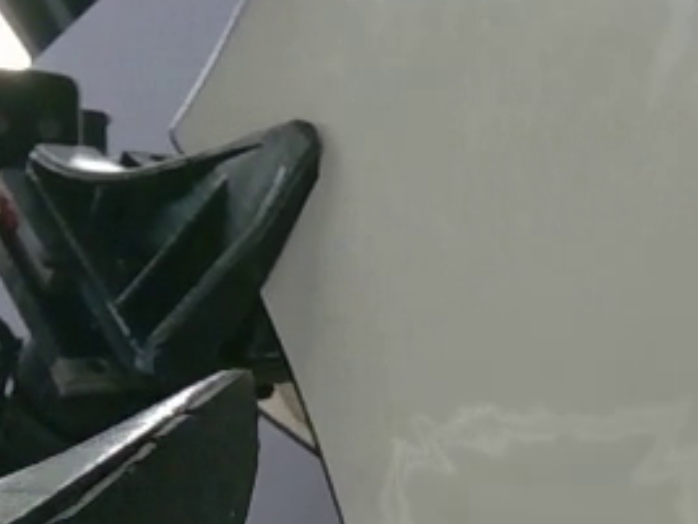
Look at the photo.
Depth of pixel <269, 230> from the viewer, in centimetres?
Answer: 29 centimetres
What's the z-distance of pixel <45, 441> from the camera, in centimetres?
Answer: 35 centimetres
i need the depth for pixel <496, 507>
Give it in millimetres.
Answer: 206 millimetres
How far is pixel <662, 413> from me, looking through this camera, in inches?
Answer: 7 inches
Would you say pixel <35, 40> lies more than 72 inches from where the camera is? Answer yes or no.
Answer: yes
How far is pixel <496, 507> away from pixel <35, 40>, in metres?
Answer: 3.40 metres
